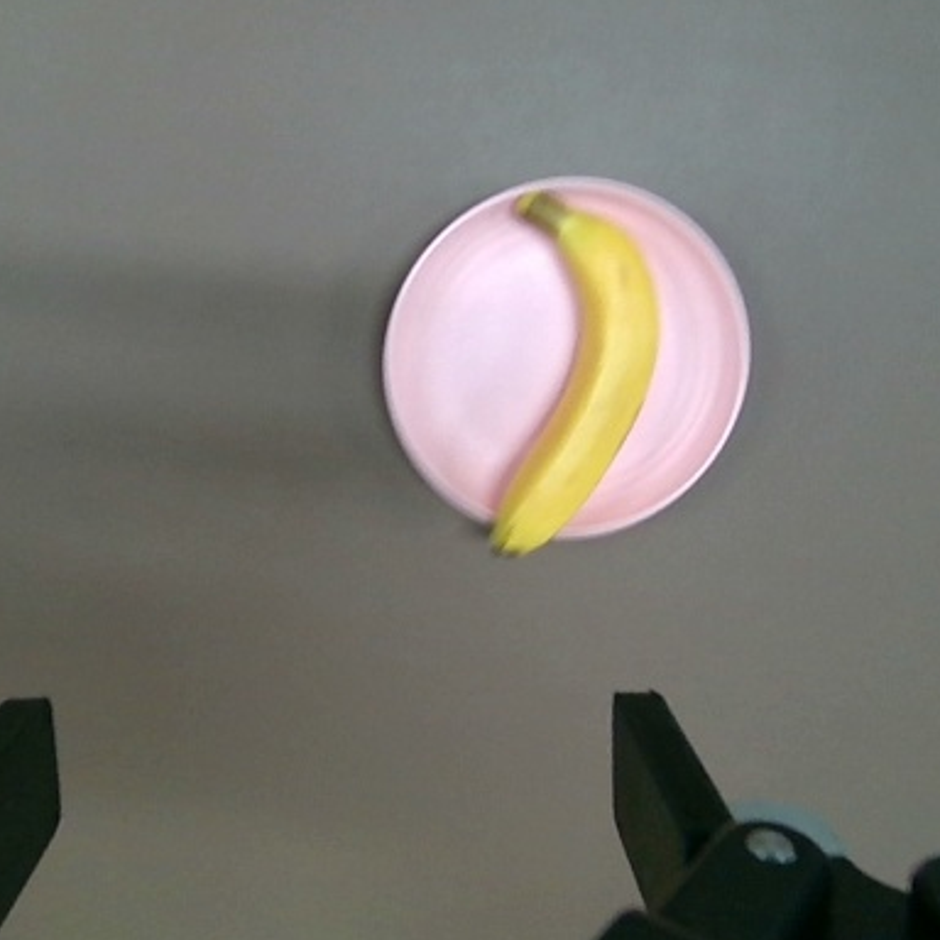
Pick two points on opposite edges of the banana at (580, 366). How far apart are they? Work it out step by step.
True size: about 16.3 cm
Endpoints: (567, 525), (593, 215)
Size in the image = sqrt((593 - 567)^2 + (525 - 215)^2) = 311 px
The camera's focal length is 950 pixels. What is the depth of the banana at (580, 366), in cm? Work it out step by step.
Depth = focal length * true size / size in the image = 950 * 16.3 / 311 = 49.8 cm
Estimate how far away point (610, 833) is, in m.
0.588
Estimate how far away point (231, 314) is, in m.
0.545
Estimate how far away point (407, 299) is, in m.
0.522
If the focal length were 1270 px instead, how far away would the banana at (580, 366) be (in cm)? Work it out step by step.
Depth = focal length * true size / size in the image = 1270 * 16.3 / 311 = 66.6 cm
